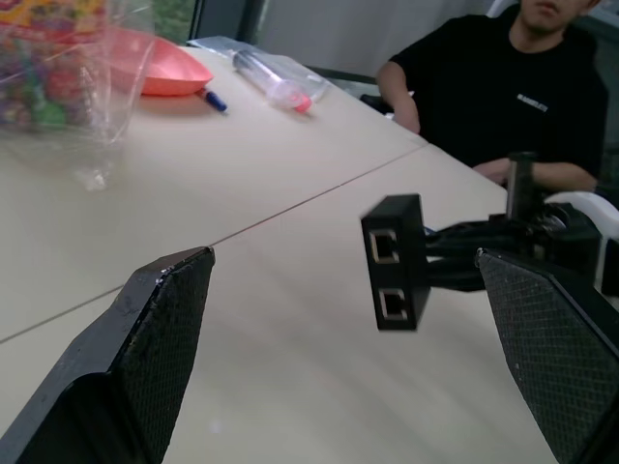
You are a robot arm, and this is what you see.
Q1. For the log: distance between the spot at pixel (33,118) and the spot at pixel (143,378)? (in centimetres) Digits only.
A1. 32.3

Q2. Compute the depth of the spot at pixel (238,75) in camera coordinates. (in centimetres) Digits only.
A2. 63.9

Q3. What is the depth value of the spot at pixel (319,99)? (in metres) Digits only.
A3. 0.722

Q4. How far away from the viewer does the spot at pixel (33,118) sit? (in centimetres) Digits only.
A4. 29.8

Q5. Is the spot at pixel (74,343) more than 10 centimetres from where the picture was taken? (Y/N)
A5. N

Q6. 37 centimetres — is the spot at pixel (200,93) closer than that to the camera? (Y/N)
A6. N

